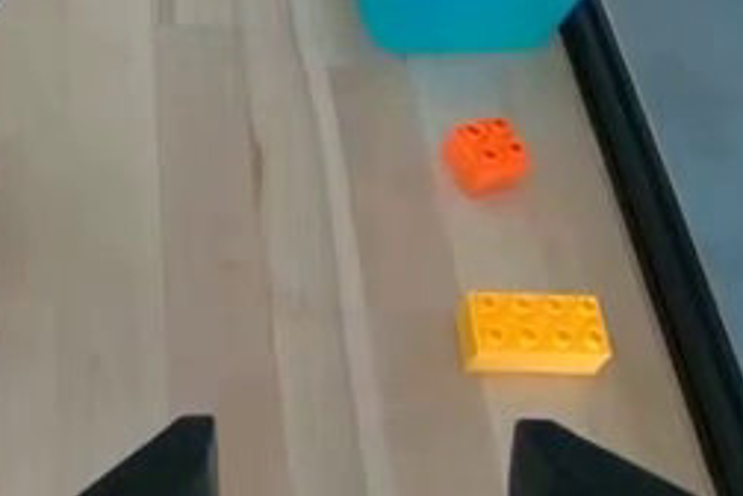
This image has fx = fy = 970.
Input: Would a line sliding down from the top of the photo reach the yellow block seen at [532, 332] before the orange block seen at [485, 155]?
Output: no
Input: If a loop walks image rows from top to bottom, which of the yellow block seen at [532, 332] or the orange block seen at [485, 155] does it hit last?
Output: the yellow block
